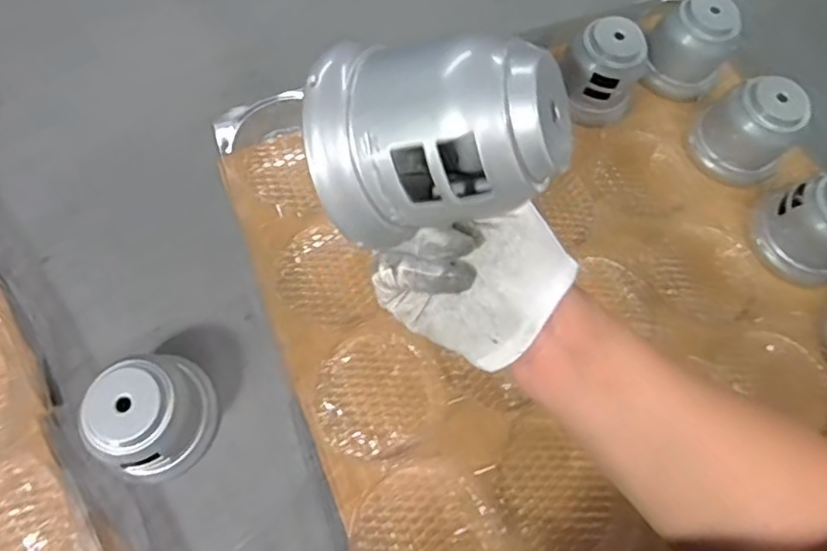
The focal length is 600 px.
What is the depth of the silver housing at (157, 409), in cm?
42.1
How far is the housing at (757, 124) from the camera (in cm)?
56.1
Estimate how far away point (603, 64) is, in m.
0.547
